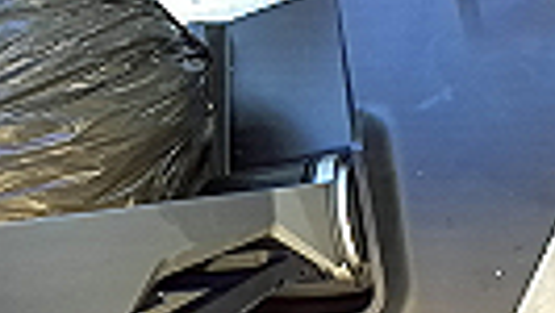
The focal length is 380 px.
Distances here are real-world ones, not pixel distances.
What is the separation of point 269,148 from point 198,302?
1.008 feet

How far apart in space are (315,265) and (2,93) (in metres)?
0.269

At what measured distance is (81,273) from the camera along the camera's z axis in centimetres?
13.8

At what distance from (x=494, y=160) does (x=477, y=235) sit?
74 mm

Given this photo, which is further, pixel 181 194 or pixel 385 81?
pixel 385 81

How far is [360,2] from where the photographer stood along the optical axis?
431mm

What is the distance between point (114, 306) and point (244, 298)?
8.2cm

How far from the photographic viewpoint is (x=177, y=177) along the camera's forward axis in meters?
0.335

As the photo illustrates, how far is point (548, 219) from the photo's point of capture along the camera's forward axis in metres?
0.325

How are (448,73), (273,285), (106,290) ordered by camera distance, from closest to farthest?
(106,290)
(273,285)
(448,73)

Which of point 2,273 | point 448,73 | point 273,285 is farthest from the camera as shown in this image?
point 448,73

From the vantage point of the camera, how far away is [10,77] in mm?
287

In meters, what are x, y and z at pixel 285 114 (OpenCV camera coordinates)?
(0.011, -0.053, 0.483)

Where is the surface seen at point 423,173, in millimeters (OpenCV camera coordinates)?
(146, 17, 370)

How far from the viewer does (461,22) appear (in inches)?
15.22

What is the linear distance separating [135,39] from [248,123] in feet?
0.693

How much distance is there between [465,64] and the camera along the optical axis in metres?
0.378

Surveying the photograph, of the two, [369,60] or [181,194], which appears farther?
[369,60]

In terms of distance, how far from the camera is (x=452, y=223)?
0.352m

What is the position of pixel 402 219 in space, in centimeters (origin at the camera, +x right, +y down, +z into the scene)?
(12.4, 6.2, 36.6)

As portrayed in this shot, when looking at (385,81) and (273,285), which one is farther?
(385,81)

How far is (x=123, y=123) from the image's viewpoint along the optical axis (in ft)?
1.003

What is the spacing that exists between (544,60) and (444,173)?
0.465ft
